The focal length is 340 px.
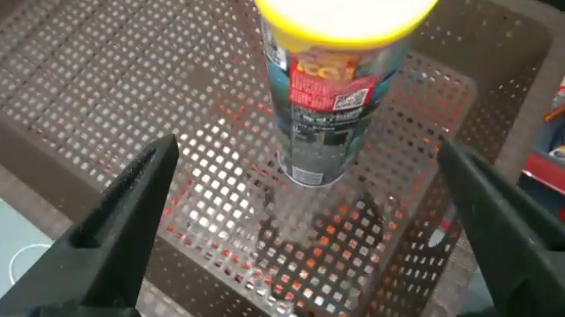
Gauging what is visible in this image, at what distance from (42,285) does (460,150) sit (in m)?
0.128

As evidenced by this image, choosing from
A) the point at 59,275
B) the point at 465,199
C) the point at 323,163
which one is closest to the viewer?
the point at 59,275

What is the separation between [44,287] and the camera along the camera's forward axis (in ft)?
0.232

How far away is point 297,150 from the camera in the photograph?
0.737 feet

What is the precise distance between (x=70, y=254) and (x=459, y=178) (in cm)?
11.9

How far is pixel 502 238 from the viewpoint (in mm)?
93

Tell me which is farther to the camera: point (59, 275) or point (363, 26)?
point (363, 26)

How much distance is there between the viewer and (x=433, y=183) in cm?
29.9

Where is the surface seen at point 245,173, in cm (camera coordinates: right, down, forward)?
(-3.5, 1.4, 31.2)

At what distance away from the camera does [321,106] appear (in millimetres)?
159

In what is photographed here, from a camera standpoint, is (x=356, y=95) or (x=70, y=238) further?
(x=356, y=95)

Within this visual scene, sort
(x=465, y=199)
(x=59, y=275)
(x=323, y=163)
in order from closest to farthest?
(x=59, y=275), (x=465, y=199), (x=323, y=163)

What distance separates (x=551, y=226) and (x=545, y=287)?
18 millimetres

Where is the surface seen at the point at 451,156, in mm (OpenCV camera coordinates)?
(61, 0, 121)

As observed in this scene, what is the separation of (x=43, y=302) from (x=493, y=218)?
114 mm

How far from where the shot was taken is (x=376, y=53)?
12.5 cm

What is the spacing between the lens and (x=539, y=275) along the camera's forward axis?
77 mm

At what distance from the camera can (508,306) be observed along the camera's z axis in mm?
87

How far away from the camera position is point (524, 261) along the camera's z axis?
83 millimetres

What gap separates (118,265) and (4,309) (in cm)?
2.3

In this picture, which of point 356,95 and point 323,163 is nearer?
point 356,95

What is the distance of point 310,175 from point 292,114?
0.096 m

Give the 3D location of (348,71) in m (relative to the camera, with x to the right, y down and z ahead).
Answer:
(0.026, -0.034, 0.133)
